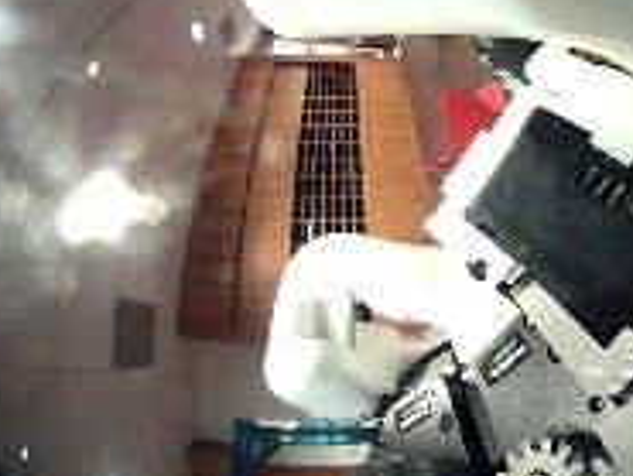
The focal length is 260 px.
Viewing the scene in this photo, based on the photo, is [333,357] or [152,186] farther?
[152,186]

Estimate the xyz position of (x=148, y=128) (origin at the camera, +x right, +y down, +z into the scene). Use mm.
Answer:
(-1818, -1039, 2403)

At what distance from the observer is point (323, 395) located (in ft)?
0.711

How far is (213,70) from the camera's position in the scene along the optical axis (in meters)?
3.215

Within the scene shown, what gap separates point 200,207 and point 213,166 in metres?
0.610

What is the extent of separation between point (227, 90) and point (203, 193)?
5.589 ft

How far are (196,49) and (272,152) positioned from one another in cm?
172.8

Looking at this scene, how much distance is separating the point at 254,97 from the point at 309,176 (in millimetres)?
1643

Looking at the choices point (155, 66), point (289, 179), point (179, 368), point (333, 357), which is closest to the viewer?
point (333, 357)

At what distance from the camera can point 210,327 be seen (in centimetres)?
289.2

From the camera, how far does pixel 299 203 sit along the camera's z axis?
11.206 feet

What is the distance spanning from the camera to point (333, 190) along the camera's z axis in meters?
3.457

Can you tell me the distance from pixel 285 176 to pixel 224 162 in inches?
35.69

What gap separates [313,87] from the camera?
157.06 inches

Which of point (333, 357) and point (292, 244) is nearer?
point (333, 357)

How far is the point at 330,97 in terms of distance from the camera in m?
3.905

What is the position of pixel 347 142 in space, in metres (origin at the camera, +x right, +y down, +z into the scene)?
(0.417, -1.398, 3.633)

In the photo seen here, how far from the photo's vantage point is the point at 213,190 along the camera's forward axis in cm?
338.6

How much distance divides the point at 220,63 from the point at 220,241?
2.581m

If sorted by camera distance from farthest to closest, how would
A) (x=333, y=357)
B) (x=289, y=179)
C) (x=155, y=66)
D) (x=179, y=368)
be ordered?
(x=289, y=179), (x=179, y=368), (x=155, y=66), (x=333, y=357)

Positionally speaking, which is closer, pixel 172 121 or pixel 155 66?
pixel 155 66

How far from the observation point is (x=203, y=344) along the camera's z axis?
2.691 m

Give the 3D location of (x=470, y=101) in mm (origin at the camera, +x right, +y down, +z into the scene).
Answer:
(642, -580, 875)
